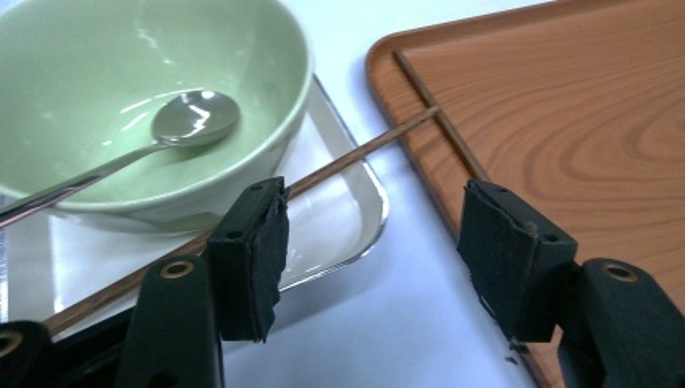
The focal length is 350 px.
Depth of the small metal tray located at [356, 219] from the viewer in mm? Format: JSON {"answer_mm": 169}
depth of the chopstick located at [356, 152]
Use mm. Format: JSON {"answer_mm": 166}
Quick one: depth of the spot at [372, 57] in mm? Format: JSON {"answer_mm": 213}
